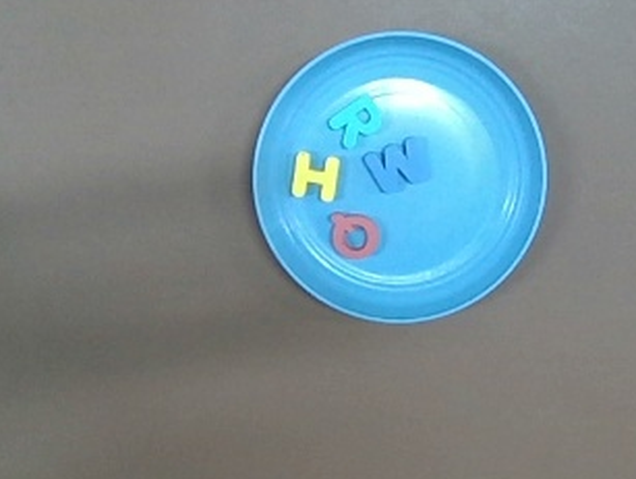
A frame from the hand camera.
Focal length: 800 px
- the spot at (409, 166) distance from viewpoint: 55 cm
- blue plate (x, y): (463, 195)
